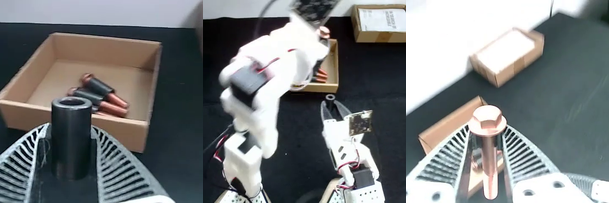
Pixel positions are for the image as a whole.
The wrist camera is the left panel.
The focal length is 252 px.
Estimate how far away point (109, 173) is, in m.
0.10
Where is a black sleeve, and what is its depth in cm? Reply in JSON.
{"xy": [72, 137], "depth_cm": 11.5}
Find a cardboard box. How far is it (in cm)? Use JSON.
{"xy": [15, 93], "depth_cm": 31.5}
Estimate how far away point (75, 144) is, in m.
0.12
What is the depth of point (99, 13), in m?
0.50
